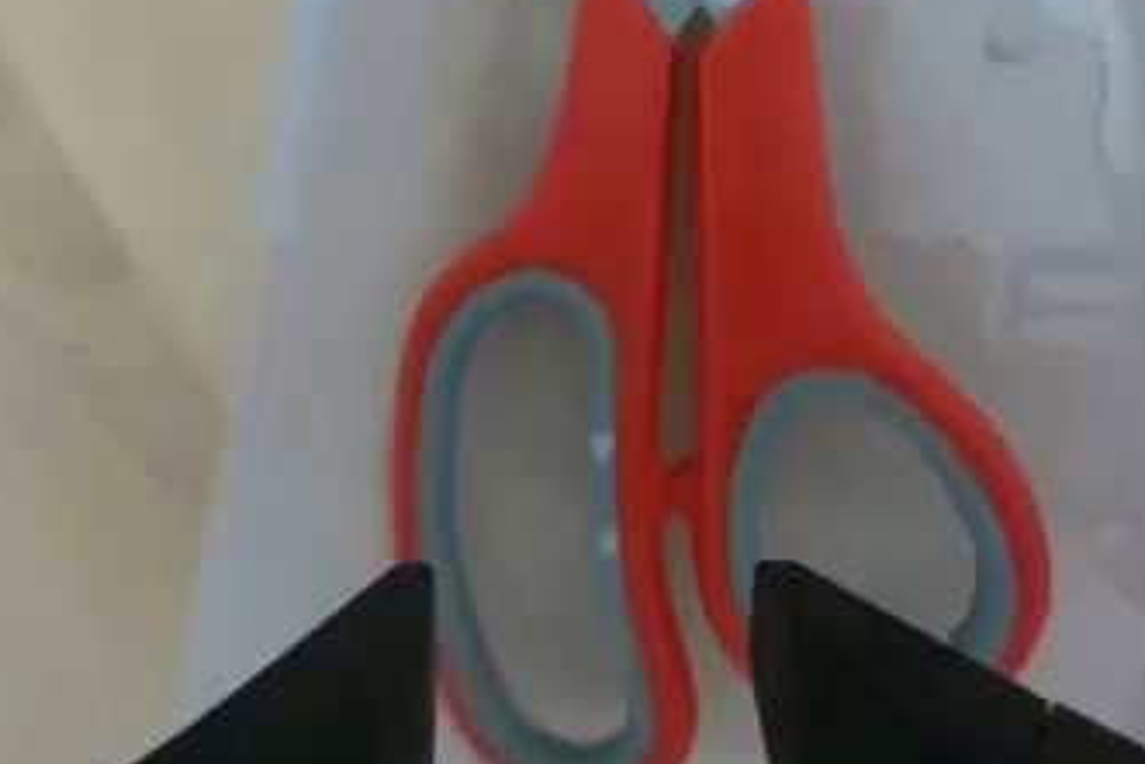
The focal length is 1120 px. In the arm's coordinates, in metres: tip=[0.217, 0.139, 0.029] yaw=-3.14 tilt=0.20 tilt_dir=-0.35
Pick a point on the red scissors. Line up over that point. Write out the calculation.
Red scissors: at (804, 343)
Going straight down, the gripper lands at: (608, 518)
Offset right in the image: about 0.020 m
Offset up in the image: about 0.021 m
Image right, in the arm's axes = (cos(yaw), sin(yaw)) = (cos(-3.14), sin(-3.14)) = (-1.000, -0.002)
Image up, in the arm's axes = (-sin(yaw), cos(yaw)) = (0.002, -1.000)
Move = offset right * image right + offset up * image up = 0.020 * (-1.000, -0.002) + 0.021 * (0.002, -1.000) = (-0.020, -0.021) m
New position = tip + move = (0.217, 0.139) + (-0.020, -0.021) = (0.197, 0.118) m
Length of the move = sqrt((-0.020)^2 + (-0.021)^2) = 0.029 m
Lined up before the move (within 0.02 m)? 0.029 >= 0.02, so no
